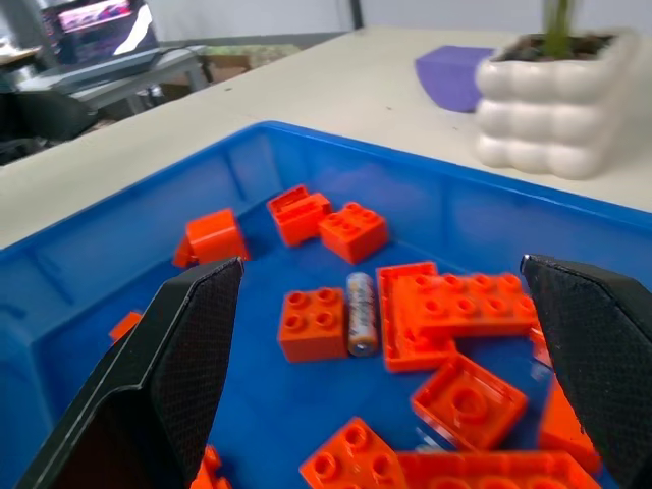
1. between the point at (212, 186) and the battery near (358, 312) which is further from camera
The point at (212, 186)
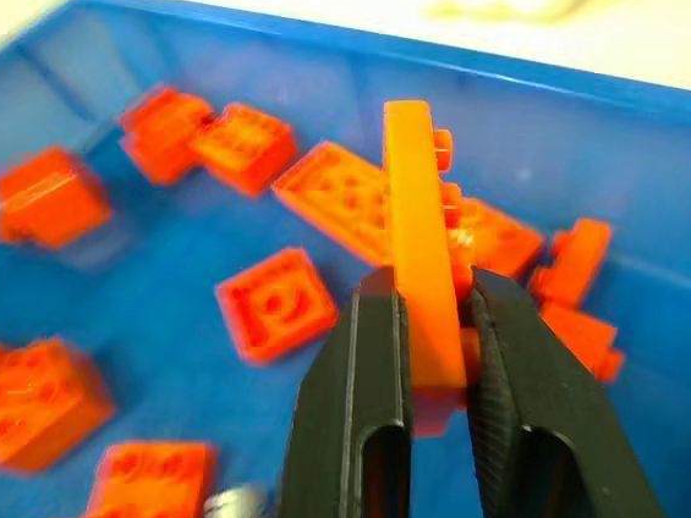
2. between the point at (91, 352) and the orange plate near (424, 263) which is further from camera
The point at (91, 352)
